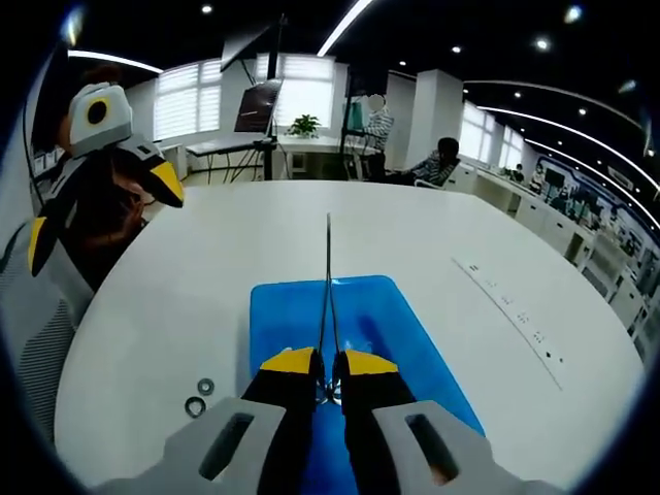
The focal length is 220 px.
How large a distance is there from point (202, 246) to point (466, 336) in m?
0.374

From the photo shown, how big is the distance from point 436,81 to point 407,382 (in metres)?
4.472

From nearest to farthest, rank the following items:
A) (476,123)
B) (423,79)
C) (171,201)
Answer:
1. (171,201)
2. (423,79)
3. (476,123)

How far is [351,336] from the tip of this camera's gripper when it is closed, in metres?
0.069

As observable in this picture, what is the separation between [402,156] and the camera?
418.2 centimetres

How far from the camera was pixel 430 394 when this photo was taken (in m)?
0.116

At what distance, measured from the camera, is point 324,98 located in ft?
11.385

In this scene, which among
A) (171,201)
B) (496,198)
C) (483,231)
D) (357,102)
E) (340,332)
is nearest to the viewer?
(171,201)

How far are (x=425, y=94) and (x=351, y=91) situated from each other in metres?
2.775

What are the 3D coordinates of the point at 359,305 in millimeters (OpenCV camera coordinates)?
(26, 51, 199)

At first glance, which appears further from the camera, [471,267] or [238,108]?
[238,108]

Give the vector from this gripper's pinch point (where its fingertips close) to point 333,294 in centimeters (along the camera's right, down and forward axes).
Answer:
(-0.2, -2.5, 5.9)

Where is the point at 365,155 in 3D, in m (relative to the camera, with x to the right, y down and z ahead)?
(0.354, -0.998, 2.086)

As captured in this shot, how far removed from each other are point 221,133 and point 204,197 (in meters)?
4.085

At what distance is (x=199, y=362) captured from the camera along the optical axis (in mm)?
145

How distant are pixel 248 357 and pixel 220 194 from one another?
1.521ft

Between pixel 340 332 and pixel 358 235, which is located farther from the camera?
pixel 358 235

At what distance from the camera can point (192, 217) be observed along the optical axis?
376 millimetres

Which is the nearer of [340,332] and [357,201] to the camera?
[340,332]

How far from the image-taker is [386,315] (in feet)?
0.603

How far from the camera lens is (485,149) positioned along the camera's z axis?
4.030 metres

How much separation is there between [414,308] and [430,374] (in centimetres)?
11.3

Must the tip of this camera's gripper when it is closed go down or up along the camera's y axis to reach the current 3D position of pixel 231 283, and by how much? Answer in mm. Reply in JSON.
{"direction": "up", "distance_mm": 24}

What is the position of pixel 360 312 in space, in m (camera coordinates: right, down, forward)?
(0.028, 0.059, 0.203)

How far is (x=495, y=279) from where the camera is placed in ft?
0.949

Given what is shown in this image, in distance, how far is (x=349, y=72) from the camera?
141.3cm

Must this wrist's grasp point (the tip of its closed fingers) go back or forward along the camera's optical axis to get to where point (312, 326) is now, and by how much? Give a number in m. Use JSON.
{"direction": "forward", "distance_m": 0.067}
